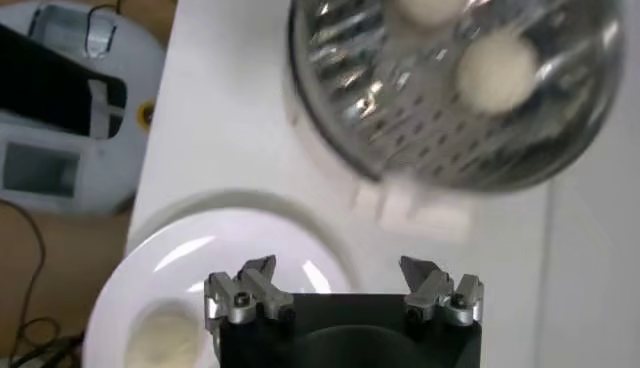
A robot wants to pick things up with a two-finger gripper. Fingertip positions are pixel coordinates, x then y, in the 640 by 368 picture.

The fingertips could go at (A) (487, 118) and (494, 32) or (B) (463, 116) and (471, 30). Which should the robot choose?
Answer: A

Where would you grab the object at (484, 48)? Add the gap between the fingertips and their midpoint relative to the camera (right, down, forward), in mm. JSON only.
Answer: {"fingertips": [[487, 33], [497, 118]], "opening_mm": 87, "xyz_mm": [168, -109, 323]}

